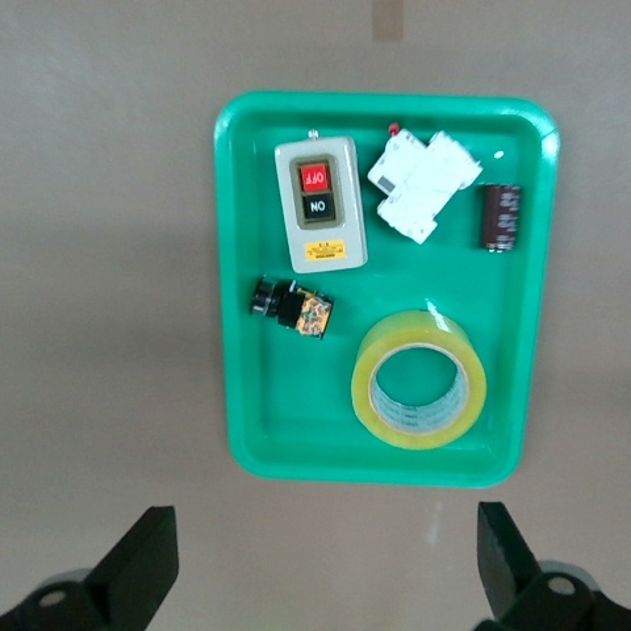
Q1. i wonder if the roll is wider than 5 centimetres
Write 1 for yes and 0 for no.
A1. 1

Q2. How much distance separates the camera from the roll? No need to be exact. Spell it out.
A2. Forty-four centimetres

